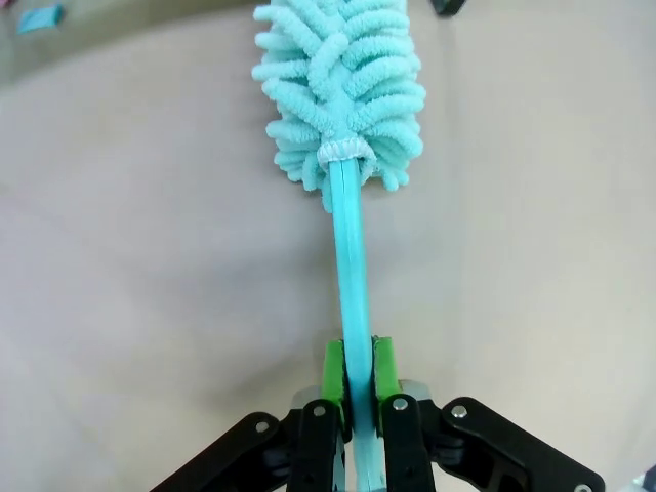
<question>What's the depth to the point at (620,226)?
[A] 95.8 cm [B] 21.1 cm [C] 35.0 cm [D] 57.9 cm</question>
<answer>[B] 21.1 cm</answer>
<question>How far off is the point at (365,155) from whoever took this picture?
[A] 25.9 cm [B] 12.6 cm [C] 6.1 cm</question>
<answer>[B] 12.6 cm</answer>
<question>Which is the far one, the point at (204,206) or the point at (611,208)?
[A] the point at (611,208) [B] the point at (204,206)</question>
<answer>[A] the point at (611,208)</answer>
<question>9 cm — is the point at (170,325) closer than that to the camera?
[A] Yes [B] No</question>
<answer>[B] No</answer>
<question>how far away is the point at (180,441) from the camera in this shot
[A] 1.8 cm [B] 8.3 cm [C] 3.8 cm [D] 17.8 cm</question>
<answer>[D] 17.8 cm</answer>
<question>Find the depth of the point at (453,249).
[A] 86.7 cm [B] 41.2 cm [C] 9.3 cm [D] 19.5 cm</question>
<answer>[D] 19.5 cm</answer>
